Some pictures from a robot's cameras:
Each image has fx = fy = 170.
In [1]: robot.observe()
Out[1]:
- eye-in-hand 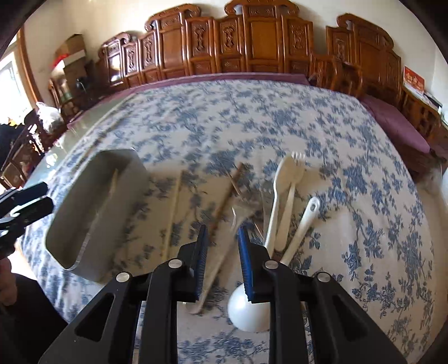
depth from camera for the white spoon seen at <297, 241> about 17.7cm
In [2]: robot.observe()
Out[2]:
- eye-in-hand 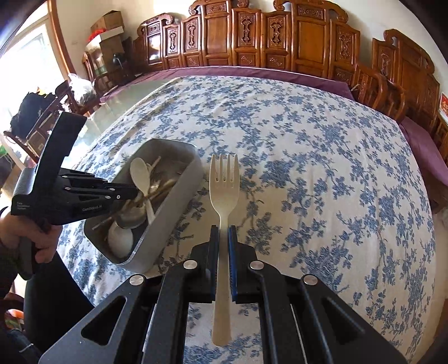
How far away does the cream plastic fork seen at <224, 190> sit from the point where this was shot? about 14.6cm
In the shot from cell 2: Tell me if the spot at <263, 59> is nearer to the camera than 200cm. yes
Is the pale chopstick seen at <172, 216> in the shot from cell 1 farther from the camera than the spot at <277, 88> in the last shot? no
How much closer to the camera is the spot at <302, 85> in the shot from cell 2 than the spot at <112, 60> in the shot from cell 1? 60.4cm
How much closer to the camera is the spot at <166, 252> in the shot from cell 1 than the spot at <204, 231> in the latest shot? 4.3cm
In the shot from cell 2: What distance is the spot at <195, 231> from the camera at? about 23.4cm
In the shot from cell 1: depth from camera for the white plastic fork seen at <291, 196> about 21.3cm
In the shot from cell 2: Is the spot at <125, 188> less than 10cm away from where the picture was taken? no
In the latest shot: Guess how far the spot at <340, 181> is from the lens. about 25.2cm
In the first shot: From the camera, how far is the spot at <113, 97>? about 117.5cm
